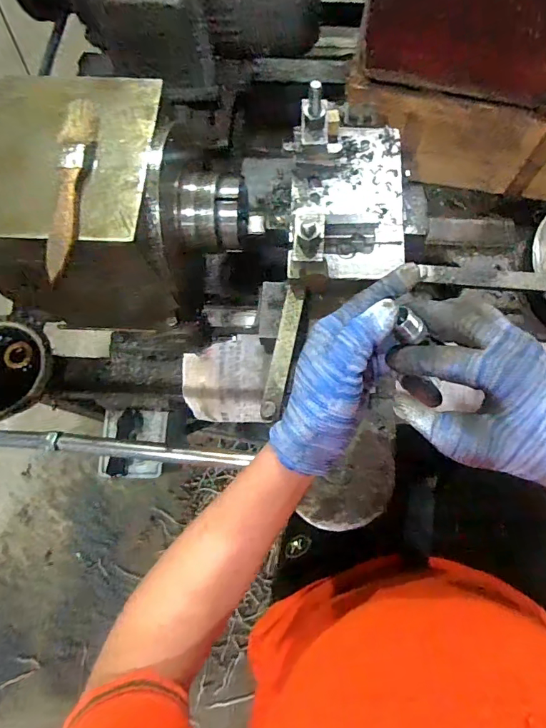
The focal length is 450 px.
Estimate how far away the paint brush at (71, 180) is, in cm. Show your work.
Edge pixels: (80, 98), (58, 280)
True span across the view ~ 13.7 cm
Span in the image = sqrt((80 - 58)**2 + (280 - 98)**2) = 183 px
Depth = focal length * true span / span in the image = 450 * 13.7 / 183 = 33.7 cm
